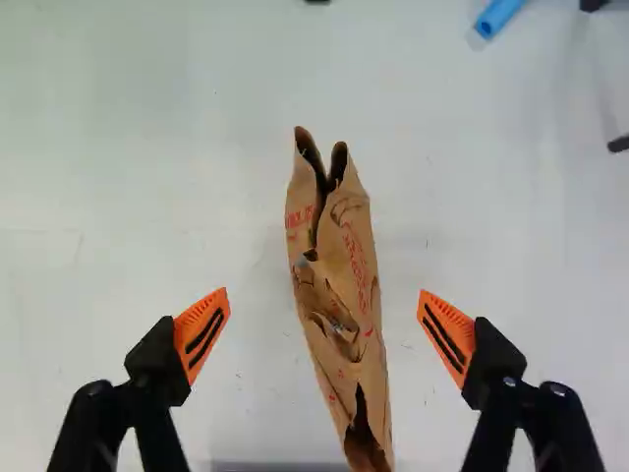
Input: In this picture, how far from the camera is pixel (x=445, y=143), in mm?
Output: 541
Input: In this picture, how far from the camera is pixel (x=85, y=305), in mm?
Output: 556
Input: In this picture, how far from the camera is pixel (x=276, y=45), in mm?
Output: 518
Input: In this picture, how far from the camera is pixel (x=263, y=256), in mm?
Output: 556
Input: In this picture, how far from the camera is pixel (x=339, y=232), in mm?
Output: 263
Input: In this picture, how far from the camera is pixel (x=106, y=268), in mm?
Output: 551
